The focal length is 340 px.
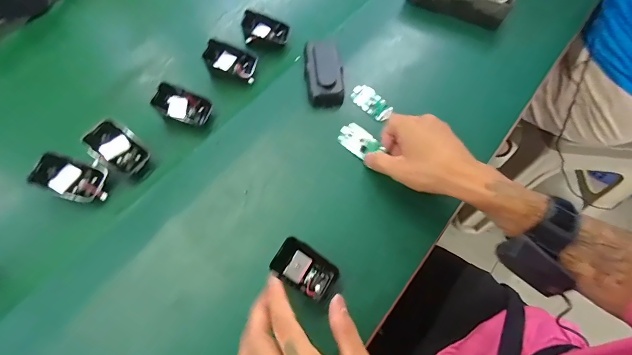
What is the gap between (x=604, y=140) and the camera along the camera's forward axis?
28.43 inches

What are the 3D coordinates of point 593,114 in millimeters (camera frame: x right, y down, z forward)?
(562, -127, 693)

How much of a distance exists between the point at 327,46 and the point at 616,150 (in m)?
0.73

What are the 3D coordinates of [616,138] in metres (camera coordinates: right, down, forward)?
(0.624, -0.082, 0.710)

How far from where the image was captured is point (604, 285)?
12.77 inches

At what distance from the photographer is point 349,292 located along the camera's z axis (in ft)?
1.36

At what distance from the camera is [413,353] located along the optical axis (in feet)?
1.61

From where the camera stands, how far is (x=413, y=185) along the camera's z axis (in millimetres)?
375

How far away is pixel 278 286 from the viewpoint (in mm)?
282

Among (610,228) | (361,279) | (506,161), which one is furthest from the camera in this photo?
(506,161)

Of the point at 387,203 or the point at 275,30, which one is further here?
the point at 275,30

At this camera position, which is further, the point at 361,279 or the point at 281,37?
the point at 281,37

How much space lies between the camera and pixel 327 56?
0.49 m

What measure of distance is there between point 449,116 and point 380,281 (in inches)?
11.07

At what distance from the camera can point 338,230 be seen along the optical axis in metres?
0.43

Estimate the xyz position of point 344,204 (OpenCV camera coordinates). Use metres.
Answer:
(0.036, 0.035, 0.435)

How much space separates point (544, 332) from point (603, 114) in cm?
49.2

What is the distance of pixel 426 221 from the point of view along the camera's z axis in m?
0.41

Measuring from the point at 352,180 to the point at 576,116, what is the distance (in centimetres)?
58.1

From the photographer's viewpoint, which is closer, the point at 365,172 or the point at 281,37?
the point at 365,172

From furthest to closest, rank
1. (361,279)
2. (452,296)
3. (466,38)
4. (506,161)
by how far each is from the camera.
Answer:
1. (506,161)
2. (466,38)
3. (452,296)
4. (361,279)

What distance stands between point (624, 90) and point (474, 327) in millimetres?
539

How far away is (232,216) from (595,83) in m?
0.72
